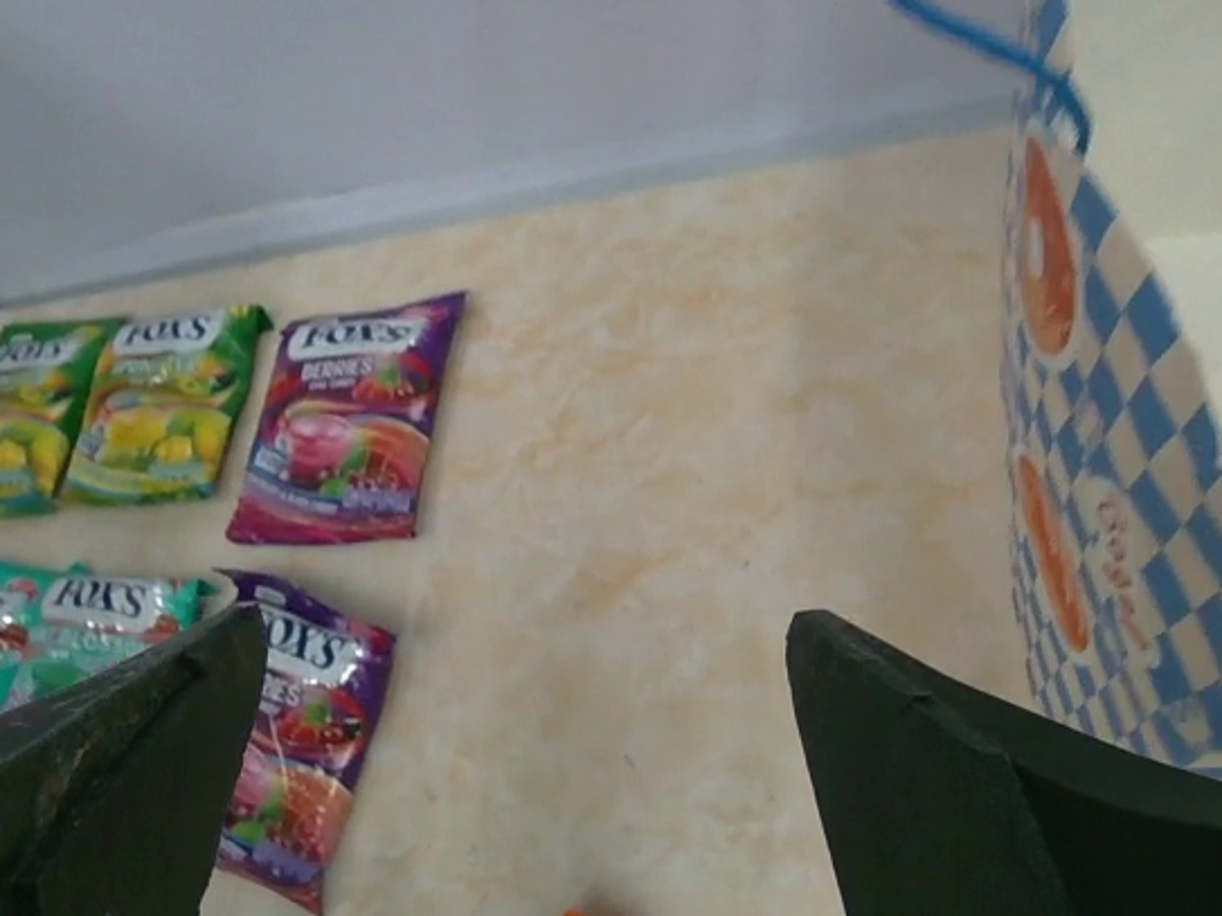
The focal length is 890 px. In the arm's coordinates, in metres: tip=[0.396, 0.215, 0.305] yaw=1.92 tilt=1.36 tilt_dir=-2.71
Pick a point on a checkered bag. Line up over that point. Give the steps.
Checkered bag: pixel (1142, 606)
Spot straight below the gripper: (772, 830)
Gap right in the picture ≈ 0.104 m
Gap up in the picture ≈ 0.011 m
Picture right, in the arm's axes = (cos(yaw), sin(yaw)) = (cos(1.92), sin(1.92)) = (-0.342, 0.940)
Picture up, in the arm's axes = (-sin(yaw), cos(yaw)) = (-0.940, -0.342)
Move = gap right × picture right + gap up × picture up = 0.104 × (-0.342, 0.940) + 0.011 × (-0.940, -0.342) = (-0.046, 0.094) m
New position = tip + move = (0.396, 0.215) + (-0.046, 0.094) = (0.350, 0.309) m
Length of the move = √((-0.046)² + 0.094²) = 0.105 m
Already lined up (within 0.02 m)? 0.105 ≥ 0.02, so no
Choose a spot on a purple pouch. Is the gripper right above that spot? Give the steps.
Purple pouch: pixel (347, 421)
Spot straight below the gripper: (772, 830)
Gap right in the picture ≈ -0.213 m
Gap up in the picture ≈ 0.232 m
Picture right, in the arm's axes = (cos(yaw), sin(yaw)) = (cos(1.92), sin(1.92)) = (-0.342, 0.940)
Picture up, in the arm's axes = (-sin(yaw), cos(yaw)) = (-0.940, -0.342)
Move = gap right × picture right + gap up × picture up = -0.213 × (-0.342, 0.940) + 0.232 × (-0.940, -0.342) = (-0.145, -0.280) m
New position = tip + move = (0.396, 0.215) + (-0.145, -0.280) = (0.251, -0.065) m
Length of the move = √((-0.145)² + (-0.280)²) = 0.315 m
Lined up (within 0.02 m)? 0.315 ≥ 0.02, so no
